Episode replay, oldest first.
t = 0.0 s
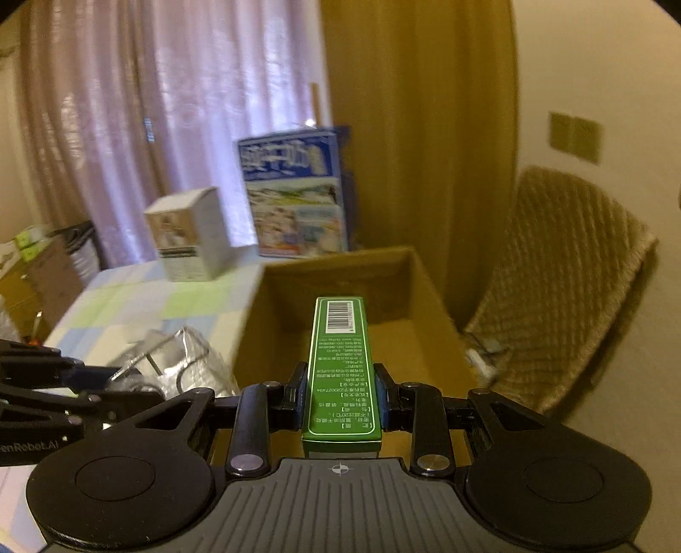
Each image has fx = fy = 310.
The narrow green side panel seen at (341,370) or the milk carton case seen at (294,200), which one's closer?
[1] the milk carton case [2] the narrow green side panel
[2]
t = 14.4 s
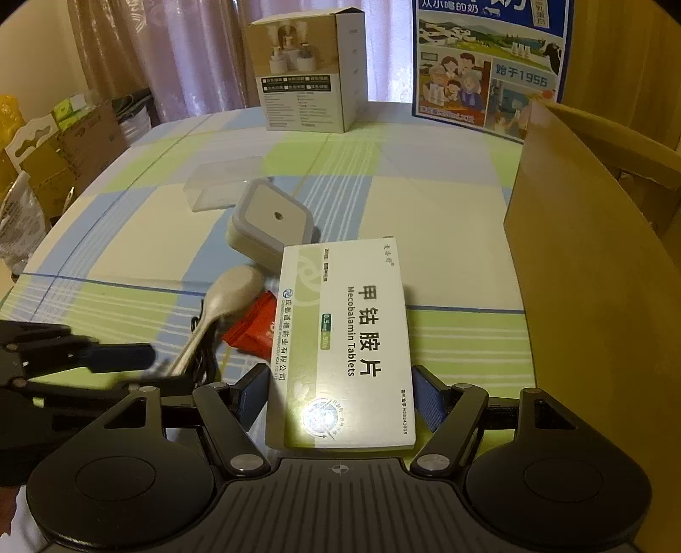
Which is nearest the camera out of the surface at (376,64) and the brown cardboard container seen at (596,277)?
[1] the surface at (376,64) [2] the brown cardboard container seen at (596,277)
[2]
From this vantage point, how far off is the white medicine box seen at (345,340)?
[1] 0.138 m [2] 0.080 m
[1]
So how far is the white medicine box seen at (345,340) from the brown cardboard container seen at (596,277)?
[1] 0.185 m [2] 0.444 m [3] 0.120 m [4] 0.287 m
[3]
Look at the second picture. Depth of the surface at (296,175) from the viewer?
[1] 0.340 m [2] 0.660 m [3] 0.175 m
[1]
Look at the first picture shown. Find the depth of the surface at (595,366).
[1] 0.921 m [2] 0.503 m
[2]
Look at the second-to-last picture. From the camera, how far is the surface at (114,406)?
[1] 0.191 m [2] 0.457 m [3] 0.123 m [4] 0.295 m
[3]
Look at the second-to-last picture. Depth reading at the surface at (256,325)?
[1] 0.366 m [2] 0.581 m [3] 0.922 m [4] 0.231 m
[1]
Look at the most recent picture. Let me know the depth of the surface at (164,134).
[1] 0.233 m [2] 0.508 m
[2]
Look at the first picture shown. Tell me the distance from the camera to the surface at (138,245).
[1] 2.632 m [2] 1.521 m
[2]
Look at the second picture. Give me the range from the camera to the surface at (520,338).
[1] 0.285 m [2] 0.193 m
[2]
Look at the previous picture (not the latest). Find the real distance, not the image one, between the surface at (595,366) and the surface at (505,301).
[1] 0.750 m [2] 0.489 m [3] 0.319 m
[3]
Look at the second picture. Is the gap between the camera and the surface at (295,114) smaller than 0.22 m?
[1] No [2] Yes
[1]
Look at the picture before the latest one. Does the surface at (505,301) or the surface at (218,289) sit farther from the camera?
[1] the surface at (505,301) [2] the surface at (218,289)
[1]
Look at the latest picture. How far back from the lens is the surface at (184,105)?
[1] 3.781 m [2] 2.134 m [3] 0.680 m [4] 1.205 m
[4]
